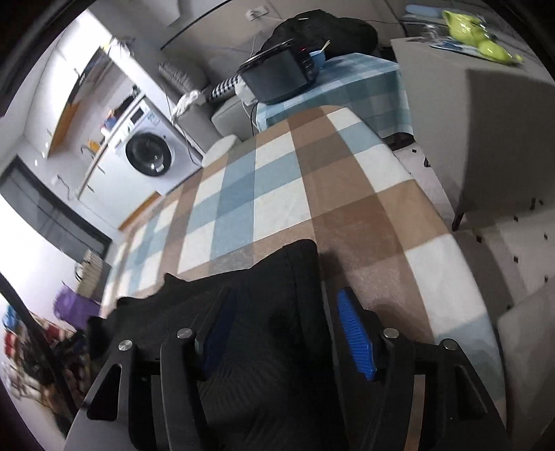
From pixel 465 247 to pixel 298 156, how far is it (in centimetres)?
56.5

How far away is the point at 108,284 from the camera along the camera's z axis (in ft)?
1.438

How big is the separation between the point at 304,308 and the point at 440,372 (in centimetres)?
10.3

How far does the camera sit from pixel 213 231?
277mm

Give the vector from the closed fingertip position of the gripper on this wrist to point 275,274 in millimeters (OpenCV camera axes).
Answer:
(-9, -8, 40)

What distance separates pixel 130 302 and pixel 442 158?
29.71 inches

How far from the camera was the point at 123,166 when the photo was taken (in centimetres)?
169.4

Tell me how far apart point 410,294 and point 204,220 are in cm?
28.5

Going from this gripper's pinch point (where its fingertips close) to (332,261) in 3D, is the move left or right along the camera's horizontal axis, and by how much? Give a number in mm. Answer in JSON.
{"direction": "right", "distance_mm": 36}

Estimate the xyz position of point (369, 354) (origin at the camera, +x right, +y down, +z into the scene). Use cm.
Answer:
(3.1, 4.3, 6.6)

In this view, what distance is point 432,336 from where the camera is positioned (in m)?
0.098

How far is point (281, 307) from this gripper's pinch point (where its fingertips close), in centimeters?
2.5

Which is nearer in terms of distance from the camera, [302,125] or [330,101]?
[302,125]

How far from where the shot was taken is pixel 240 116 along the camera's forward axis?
1225 mm

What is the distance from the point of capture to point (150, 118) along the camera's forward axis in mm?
1330

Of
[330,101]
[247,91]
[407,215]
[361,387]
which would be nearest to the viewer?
[361,387]

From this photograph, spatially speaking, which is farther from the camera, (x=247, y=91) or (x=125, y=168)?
(x=125, y=168)

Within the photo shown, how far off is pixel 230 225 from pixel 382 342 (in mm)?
228

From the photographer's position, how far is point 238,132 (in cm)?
132.9

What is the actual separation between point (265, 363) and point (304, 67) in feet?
2.869

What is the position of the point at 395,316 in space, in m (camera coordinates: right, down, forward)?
(0.072, 0.051, 0.118)

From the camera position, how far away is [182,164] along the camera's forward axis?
5.788 feet

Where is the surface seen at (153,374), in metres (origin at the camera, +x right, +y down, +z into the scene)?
(-0.054, 0.055, 0.061)

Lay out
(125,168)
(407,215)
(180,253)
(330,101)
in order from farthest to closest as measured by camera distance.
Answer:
1. (125,168)
2. (330,101)
3. (180,253)
4. (407,215)

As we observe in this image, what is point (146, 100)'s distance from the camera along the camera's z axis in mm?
1221

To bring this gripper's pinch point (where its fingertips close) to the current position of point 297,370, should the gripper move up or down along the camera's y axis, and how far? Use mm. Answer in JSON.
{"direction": "down", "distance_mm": 47}
